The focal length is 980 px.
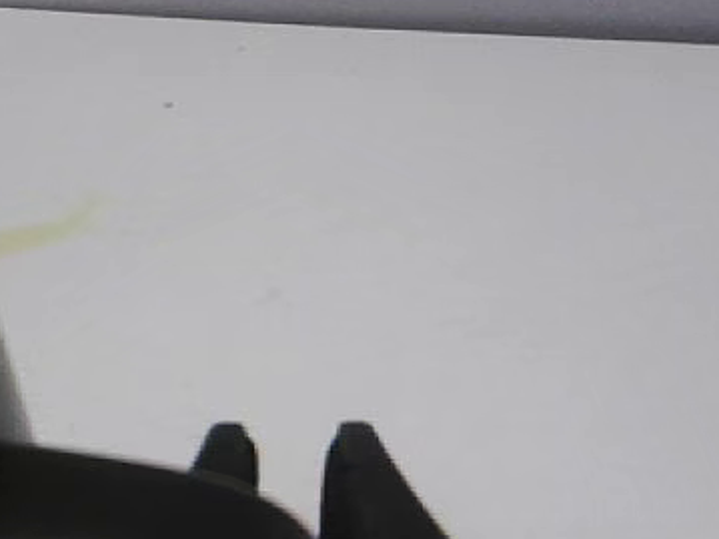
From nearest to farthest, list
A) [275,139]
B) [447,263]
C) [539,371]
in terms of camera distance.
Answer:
[539,371]
[447,263]
[275,139]

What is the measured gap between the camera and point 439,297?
202 mm

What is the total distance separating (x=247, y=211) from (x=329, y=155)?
0.03m

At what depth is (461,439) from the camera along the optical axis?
0.565 ft

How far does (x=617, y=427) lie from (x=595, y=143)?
0.330 feet

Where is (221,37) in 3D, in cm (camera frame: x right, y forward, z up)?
(-4.1, 29.4, 6.9)

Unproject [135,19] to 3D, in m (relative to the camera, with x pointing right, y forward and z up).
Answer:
(-0.069, 0.301, 0.077)

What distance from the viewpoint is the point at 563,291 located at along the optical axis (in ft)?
0.68

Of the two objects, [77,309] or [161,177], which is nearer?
[77,309]

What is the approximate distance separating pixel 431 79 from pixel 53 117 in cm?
10.4

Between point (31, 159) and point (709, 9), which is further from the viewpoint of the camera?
point (709, 9)

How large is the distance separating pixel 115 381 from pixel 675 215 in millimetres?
134

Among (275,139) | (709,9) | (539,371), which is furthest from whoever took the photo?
(709,9)

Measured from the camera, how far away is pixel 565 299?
205 millimetres

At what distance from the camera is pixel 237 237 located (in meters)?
0.21

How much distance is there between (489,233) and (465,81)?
73 mm

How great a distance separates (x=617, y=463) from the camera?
0.17 metres

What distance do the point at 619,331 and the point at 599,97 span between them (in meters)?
0.10

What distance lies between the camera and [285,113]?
0.26m

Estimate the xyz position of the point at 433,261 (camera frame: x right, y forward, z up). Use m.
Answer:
(0.016, 0.212, 0.002)

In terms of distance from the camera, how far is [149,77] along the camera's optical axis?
0.27m

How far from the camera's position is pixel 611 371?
0.620ft

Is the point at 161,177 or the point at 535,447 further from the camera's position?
the point at 161,177
